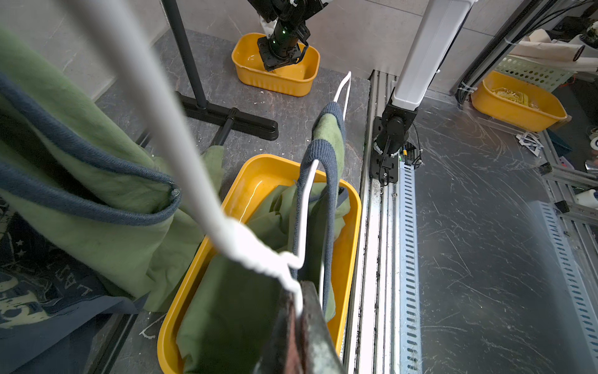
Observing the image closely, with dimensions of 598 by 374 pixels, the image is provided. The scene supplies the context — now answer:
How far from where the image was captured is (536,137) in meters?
0.661

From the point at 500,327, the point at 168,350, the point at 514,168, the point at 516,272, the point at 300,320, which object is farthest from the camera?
the point at 514,168

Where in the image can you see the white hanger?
[190, 162]

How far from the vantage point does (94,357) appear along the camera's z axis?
312mm

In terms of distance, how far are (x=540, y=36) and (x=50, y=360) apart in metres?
1.262

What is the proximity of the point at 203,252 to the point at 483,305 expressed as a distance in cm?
54.2

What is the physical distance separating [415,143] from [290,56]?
410 mm

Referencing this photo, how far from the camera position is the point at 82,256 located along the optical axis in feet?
0.506

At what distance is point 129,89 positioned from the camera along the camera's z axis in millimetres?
38

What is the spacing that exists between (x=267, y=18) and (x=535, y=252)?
77.3cm

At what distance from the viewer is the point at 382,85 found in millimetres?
699

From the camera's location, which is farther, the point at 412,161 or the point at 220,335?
the point at 412,161

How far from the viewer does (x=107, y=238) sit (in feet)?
0.532

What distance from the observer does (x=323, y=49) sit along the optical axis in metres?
0.725

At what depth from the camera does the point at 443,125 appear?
2.121 feet

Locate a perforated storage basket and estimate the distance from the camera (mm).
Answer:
(530, 72), 693 mm

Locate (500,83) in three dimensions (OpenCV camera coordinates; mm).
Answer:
(695, -306, 719)

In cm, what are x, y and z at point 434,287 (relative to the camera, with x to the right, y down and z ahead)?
(27.3, 20.5, 42.1)

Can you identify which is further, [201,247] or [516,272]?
[516,272]
